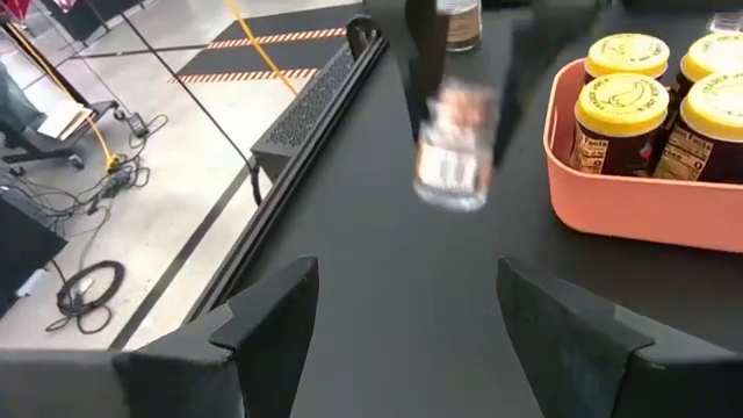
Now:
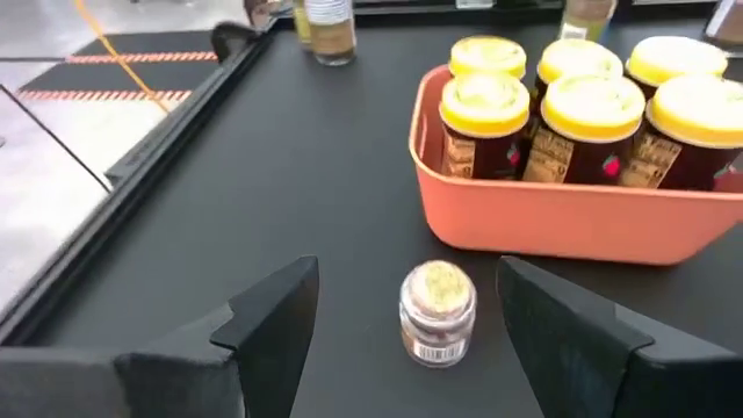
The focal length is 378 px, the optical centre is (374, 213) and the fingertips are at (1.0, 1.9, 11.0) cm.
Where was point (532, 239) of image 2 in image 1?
[658, 229]
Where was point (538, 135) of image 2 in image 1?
[675, 132]
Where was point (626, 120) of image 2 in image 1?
out of view
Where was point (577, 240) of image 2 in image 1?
[708, 232]
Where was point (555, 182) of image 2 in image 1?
[687, 178]
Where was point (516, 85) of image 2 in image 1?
[655, 86]
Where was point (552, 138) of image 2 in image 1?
[689, 137]
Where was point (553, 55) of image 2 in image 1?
[699, 52]
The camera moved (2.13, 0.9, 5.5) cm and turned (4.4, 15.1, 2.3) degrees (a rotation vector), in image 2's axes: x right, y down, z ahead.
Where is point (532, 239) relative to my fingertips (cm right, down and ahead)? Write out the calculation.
In image 1: (658, 229)
Lens distortion: small
Corrected for the turn = (658, 229) rotated by (-4.4, -15.1, -2.3) degrees = (527, 246)
Shift in y = 246 - 239 = 7 px, too small to triangulate
Depth ~ 24.2 cm
Right of the camera = (x - centre x) * depth / focal length = (532 - 374) * 24.2 / 378 = 10.1 cm
Down from the camera = (y - centre y) * depth / focal length = (239 - 213) * 24.2 / 378 = 1.7 cm
Offset = (right, down, depth) - fingertips = (10.1, 1.7, 24.2) - (1.0, 1.9, 11.0) = (9.1, -0.2, 13.2) cm
Between the fingers? no
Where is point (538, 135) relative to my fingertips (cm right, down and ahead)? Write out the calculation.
In image 1: (675, 132)
Lens distortion: small
Corrected for the turn = (675, 132) rotated by (-4.4, -15.1, -2.3) degrees = (533, 163)
Shift in y = 163 - 135 = 28 px
Pixels from centre = 163 - 213 = -50 px
Depth = (focal length * move down - pixels from centre * move ahead) / shift = (378 * 0.9 - (-50) * 5.5) / 28 = (340.2 - (-275)) / 28 = 615.2 / 28 = 22.0 cm
Right of the camera = (x - centre x) * depth / focal length = (538 - 374) * 22.0 / 378 = 9.5 cm
Down from the camera = (y - centre y) * depth / focal length = (135 - 213) * 22.0 / 378 = -4.5 cm
Offset = (right, down, depth) - fingertips = (9.5, -4.5, 22.0) - (1.0, 1.9, 11.0) = (8.5, -6.4, 11.0) cm
Between the fingers? no
